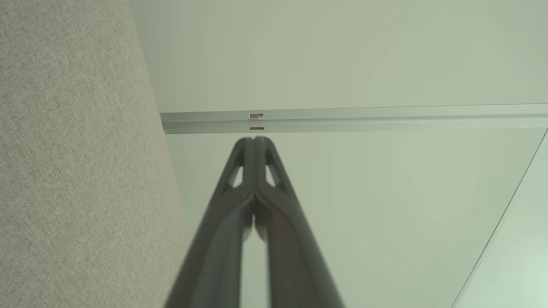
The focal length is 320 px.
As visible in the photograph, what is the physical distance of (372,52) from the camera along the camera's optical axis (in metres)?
0.684

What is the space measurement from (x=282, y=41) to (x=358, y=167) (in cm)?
42.4

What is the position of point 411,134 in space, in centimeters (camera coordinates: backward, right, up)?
(-83.6, 35.1, 5.3)

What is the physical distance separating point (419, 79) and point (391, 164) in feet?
0.847

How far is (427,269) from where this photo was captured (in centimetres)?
121.9

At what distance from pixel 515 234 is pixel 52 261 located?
1.332 metres

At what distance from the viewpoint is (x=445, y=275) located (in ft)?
4.099

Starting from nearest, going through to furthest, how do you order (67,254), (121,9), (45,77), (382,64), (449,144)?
(45,77)
(67,254)
(121,9)
(382,64)
(449,144)

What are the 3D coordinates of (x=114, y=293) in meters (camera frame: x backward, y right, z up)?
(-0.284, -0.148, -0.130)

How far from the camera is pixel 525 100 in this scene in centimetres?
77.7

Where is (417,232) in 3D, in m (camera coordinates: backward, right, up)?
(-1.086, 0.464, -0.255)

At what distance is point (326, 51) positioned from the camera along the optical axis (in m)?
0.679

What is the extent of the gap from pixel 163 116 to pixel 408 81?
0.591 meters

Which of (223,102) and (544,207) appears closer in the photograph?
(223,102)

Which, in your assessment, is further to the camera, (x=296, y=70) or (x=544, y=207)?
(x=544, y=207)

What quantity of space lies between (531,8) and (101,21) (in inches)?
30.96

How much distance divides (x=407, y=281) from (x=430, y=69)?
2.877 ft

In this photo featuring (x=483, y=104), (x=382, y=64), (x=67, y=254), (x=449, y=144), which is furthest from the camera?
(x=449, y=144)

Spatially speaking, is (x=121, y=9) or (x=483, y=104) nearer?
(x=121, y=9)

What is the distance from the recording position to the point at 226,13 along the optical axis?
0.615 metres

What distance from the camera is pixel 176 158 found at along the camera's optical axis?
0.857m

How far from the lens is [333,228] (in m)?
1.060

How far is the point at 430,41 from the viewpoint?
2.207ft
